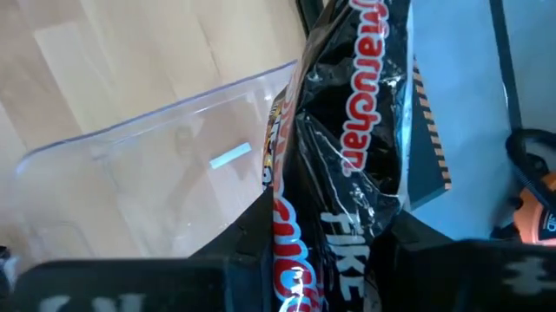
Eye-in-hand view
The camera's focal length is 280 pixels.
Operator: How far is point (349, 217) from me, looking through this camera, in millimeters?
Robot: The camera is 65 millimeters from point (349, 217).
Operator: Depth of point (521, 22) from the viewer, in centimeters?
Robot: Approximately 112.7 centimeters.
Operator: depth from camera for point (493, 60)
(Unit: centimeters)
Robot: Close to 112.8 centimeters.
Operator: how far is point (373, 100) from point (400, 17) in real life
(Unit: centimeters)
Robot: roughly 2.4 centimeters
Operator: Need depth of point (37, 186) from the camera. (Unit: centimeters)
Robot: The depth is 25.3 centimeters.
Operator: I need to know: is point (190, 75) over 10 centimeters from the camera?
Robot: yes
